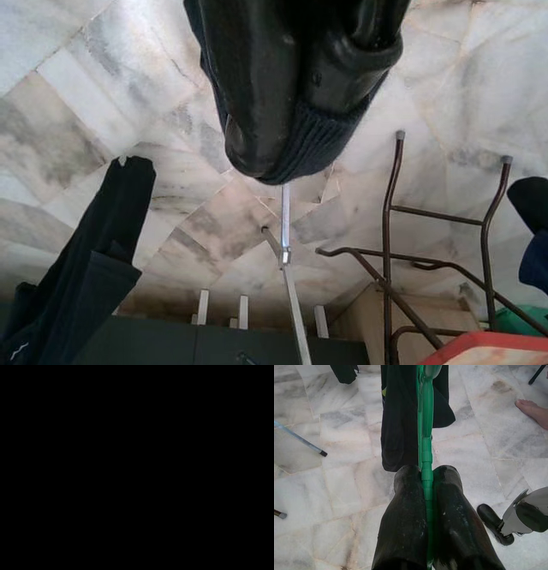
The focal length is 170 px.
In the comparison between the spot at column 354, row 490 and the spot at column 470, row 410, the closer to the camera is the spot at column 354, row 490.
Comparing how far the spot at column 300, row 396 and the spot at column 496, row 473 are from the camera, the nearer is the spot at column 496, row 473.
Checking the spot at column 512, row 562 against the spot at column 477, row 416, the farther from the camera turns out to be the spot at column 477, row 416.
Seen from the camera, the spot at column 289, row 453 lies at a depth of 886 millimetres.
